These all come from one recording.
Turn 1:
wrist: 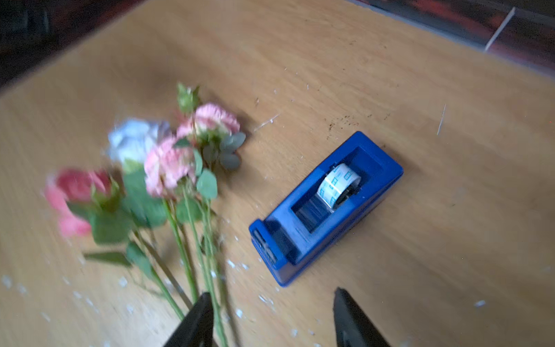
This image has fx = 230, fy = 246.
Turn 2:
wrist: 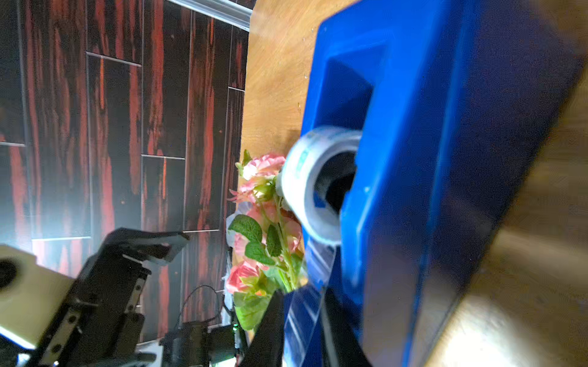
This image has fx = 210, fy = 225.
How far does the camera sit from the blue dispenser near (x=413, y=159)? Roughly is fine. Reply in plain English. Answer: Measured from the camera, the blue dispenser near (x=413, y=159) is 49 mm away.
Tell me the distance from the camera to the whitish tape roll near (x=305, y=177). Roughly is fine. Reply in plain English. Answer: The z-distance from the camera to the whitish tape roll near (x=305, y=177) is 63 mm.
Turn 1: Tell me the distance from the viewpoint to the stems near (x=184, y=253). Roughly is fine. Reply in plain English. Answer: The range from the camera to the stems near (x=184, y=253) is 264 mm.
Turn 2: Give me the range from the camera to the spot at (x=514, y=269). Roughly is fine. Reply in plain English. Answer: From where the picture was taken, the spot at (x=514, y=269) is about 75 mm away.
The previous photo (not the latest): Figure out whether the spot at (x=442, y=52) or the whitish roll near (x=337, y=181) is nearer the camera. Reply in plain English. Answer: Checking the whitish roll near (x=337, y=181) against the spot at (x=442, y=52), the one with less depth is the whitish roll near (x=337, y=181).
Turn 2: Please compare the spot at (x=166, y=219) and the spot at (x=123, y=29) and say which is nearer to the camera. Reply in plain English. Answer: Out of the spot at (x=166, y=219) and the spot at (x=123, y=29), closest to the camera is the spot at (x=123, y=29).
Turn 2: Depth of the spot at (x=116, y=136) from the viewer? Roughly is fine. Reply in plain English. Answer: From the lens, the spot at (x=116, y=136) is about 577 mm away.
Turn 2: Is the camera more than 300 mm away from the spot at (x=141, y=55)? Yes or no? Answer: yes
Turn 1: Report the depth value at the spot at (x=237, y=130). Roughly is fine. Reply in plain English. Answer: The z-distance from the camera to the spot at (x=237, y=130) is 297 mm.
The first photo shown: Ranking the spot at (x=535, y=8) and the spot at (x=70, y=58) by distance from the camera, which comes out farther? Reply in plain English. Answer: Comparing how far the spot at (x=535, y=8) and the spot at (x=70, y=58) are from the camera, the farther is the spot at (x=70, y=58).
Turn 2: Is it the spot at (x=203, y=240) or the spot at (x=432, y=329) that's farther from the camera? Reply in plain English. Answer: Of the spot at (x=203, y=240) and the spot at (x=432, y=329), the more remote from the camera is the spot at (x=203, y=240).
